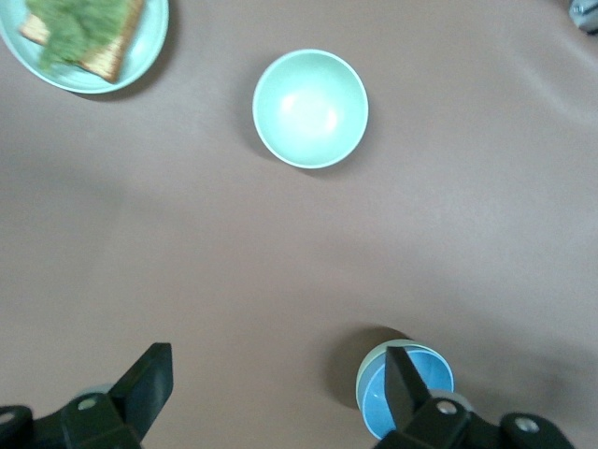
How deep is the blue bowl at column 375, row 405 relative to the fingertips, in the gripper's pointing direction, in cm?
32.6 centimeters.

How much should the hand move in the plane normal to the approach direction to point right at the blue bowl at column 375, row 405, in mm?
Right 113 millimeters, down 216 millimeters.

